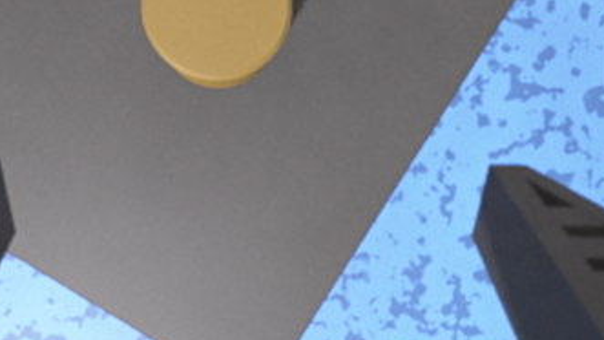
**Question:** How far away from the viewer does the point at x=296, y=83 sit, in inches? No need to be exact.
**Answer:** About 9in

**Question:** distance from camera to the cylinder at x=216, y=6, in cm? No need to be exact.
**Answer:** About 17cm

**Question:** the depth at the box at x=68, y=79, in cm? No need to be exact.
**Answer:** About 22cm

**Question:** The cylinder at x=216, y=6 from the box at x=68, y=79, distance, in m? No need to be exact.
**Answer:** About 0.08m

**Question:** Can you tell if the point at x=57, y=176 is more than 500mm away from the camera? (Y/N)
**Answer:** N

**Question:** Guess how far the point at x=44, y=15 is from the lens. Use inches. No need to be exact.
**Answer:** About 9in

